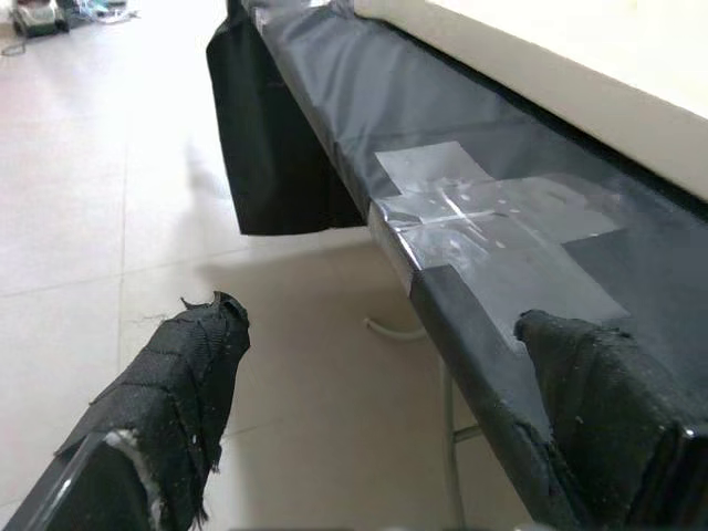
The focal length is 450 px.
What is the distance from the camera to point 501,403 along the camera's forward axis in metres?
0.14

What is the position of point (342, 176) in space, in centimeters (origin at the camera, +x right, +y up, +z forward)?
(-0.9, 5.6, 27.7)

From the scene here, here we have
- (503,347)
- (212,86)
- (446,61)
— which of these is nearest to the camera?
(503,347)

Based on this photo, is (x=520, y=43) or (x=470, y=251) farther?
(x=520, y=43)

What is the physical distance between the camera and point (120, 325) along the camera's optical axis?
97.2 centimetres

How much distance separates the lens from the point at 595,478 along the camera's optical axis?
73 millimetres

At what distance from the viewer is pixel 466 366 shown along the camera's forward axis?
160 mm

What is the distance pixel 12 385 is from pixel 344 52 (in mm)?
909

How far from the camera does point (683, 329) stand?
0.16 m

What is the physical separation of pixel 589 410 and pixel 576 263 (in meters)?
0.13

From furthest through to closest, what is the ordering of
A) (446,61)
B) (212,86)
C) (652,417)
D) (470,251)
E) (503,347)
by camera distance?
(212,86)
(446,61)
(470,251)
(503,347)
(652,417)

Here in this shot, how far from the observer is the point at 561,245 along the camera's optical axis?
0.20 meters

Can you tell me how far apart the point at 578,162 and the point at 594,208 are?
0.05 metres

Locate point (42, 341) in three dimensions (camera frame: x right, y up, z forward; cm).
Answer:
(-66.5, -15.9, 93.9)

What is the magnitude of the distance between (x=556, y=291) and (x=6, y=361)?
1.09m

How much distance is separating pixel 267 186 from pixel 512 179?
72.4cm

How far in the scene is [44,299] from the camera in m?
1.02

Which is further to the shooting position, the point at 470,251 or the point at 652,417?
the point at 470,251

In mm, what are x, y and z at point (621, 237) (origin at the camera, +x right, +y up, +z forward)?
(121, 13, 203)

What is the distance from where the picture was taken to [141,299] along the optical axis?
1028mm

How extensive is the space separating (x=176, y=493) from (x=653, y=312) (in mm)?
172

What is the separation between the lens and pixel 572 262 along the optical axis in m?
0.19

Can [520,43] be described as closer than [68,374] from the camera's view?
Yes
